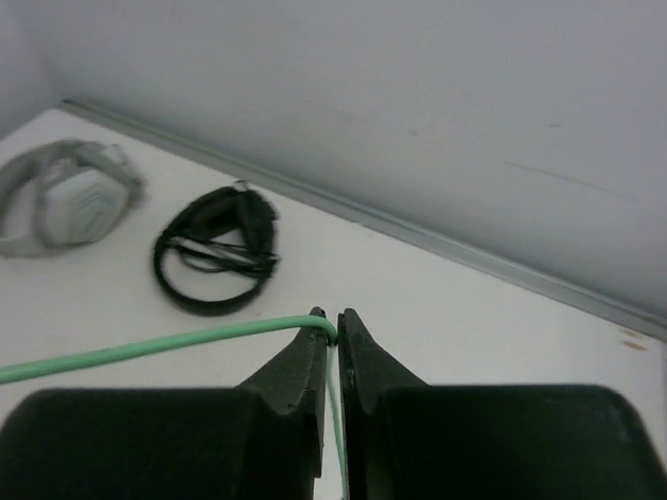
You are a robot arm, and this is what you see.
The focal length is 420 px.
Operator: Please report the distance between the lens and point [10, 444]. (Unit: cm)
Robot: About 3.2 cm.
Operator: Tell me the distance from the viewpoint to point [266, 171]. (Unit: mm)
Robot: Maybe 747 mm.
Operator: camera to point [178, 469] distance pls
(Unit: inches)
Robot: Its depth is about 1.2 in.
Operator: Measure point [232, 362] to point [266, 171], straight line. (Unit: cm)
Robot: About 36.5 cm, straight-line.
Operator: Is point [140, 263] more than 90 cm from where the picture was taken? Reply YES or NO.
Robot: NO
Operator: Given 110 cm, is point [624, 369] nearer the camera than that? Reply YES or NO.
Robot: YES
